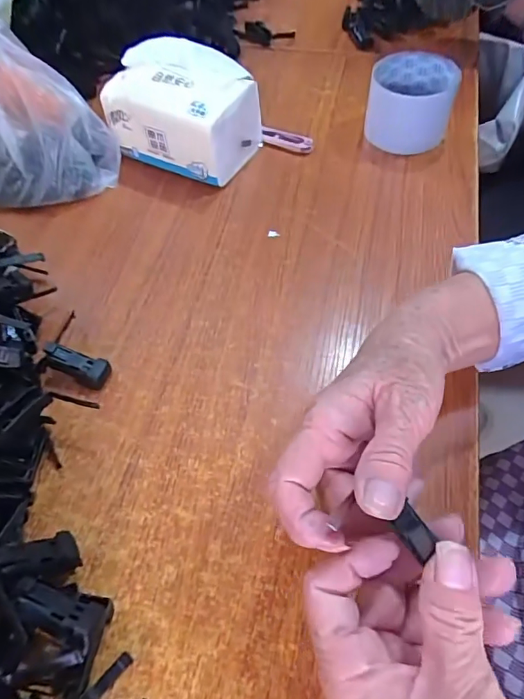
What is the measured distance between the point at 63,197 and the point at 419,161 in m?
0.36

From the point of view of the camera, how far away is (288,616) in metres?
0.27

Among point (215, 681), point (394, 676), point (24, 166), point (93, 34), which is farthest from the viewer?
point (93, 34)

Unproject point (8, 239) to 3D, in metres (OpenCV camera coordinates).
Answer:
(-0.217, -0.094, 0.395)

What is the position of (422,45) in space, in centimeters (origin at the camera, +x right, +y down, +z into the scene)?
(20.8, -39.3, 59.9)

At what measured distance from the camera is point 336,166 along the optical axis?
474mm

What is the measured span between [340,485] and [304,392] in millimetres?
125

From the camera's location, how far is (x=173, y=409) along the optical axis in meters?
0.34

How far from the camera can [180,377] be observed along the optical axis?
1.154 feet

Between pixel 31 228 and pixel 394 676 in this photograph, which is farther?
pixel 31 228

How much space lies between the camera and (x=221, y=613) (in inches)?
10.54

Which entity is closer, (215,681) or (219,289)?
(215,681)

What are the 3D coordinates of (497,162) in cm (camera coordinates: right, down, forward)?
(32.1, -25.4, 62.9)

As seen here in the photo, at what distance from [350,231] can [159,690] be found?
0.37 metres

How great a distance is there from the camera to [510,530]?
368 millimetres

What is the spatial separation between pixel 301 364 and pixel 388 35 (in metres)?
0.50

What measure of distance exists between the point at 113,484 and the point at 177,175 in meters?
0.31

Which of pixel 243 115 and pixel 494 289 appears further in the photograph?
pixel 243 115

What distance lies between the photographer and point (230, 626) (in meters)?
0.26

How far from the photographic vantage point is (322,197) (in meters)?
0.45

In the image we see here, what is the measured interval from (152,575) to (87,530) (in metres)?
0.05

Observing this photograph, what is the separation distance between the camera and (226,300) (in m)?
0.39

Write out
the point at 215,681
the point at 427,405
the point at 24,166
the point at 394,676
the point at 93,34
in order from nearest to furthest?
the point at 394,676
the point at 427,405
the point at 215,681
the point at 24,166
the point at 93,34
